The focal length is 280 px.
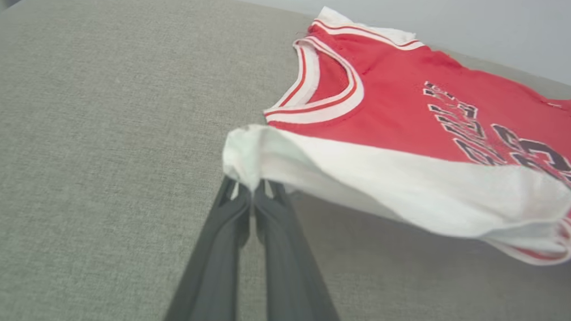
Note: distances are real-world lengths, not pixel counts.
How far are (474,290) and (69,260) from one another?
10.66 inches

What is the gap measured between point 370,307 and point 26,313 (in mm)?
199

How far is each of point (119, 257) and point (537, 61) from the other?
92.9 centimetres

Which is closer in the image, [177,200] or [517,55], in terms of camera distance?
[177,200]

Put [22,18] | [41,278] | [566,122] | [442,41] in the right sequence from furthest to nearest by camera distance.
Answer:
1. [442,41]
2. [566,122]
3. [22,18]
4. [41,278]

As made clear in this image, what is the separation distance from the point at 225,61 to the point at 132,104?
108 millimetres

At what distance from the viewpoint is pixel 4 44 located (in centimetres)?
24.9

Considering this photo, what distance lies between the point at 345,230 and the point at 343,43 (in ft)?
0.772

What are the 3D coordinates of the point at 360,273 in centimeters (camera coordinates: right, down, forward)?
(5.0, 7.6, 19.7)

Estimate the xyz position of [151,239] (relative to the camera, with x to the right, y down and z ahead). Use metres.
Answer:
(-0.084, 0.050, 0.172)

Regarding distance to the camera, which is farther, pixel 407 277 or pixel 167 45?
pixel 167 45

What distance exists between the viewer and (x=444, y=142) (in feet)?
0.860

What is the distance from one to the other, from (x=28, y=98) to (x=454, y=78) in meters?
0.462

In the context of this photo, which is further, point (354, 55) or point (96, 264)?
point (354, 55)

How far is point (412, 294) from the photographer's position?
0.198m

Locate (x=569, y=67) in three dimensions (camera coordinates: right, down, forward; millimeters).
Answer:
(703, -230, 688)

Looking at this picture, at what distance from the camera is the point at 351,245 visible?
20.5cm

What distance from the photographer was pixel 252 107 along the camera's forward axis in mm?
254

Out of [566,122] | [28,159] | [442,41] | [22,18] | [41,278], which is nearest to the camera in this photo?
[41,278]

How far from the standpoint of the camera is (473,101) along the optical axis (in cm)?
33.5

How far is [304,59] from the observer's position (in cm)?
31.9

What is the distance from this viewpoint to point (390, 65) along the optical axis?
33.9cm

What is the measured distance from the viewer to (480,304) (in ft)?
0.677
